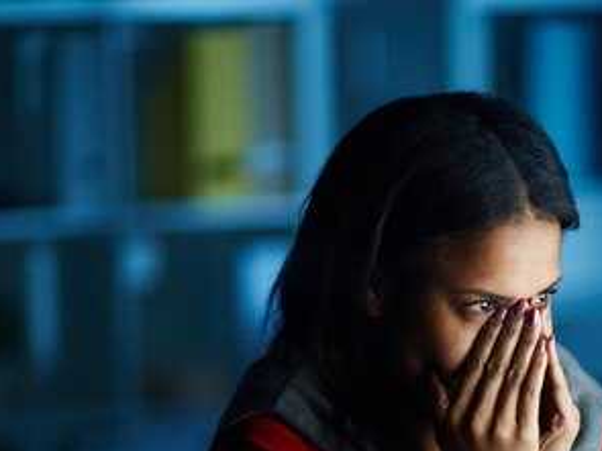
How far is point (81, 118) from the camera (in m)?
4.943
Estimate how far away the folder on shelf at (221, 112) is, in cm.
505.9
